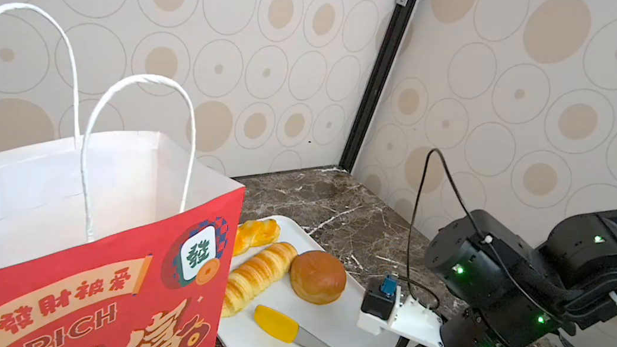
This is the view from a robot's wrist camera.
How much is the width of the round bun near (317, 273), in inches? Around 3.5 inches.
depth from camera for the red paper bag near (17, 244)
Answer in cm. Around 31.4 centimeters.
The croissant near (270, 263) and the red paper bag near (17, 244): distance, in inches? Around 15.0 inches.
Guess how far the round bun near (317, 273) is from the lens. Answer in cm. Around 63.7 centimeters.
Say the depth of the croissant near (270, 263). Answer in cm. Around 64.3 centimeters.
